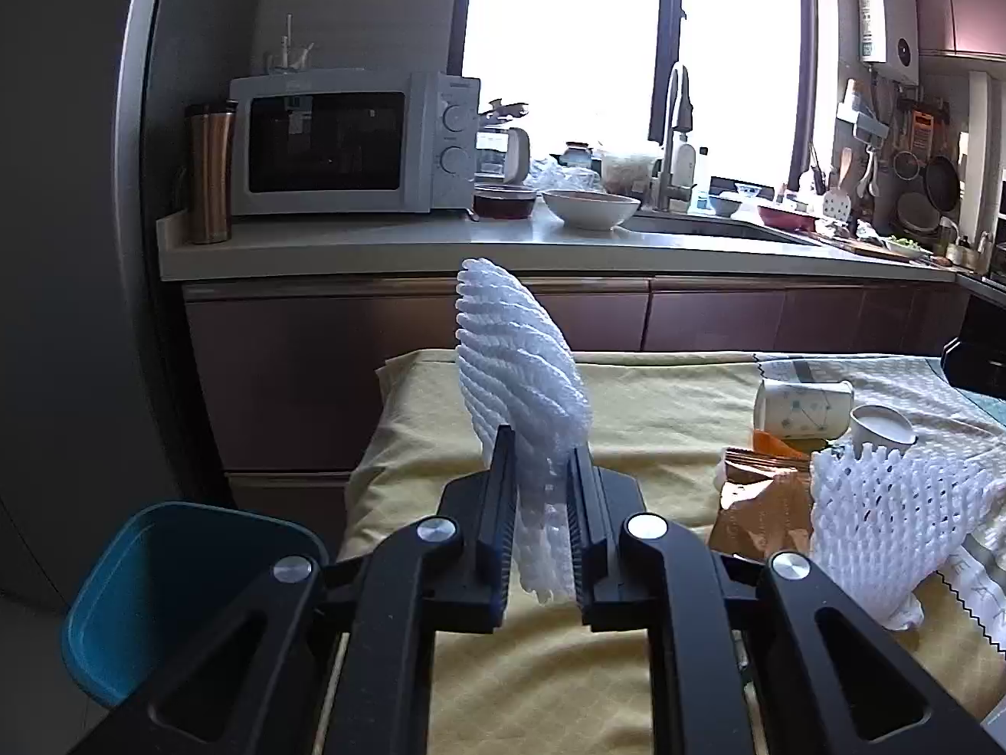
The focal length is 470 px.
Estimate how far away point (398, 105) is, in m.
0.684
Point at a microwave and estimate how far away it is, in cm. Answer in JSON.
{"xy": [326, 139], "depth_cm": 68.5}
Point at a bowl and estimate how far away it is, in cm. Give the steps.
Location: (581, 208)
Opposite edges: (546, 204), (631, 215)
Apparent size = √((631 − 546)² + (215 − 204)²) = 86 px
True size ≈ 15.6 cm
Depth = focal length × true size ÷ apparent size = 470 × 15.6 ÷ 86 = 85.3 cm
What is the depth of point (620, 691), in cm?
16.2
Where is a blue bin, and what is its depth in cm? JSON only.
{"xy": [181, 560], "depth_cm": 27.0}
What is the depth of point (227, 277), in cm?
53.1
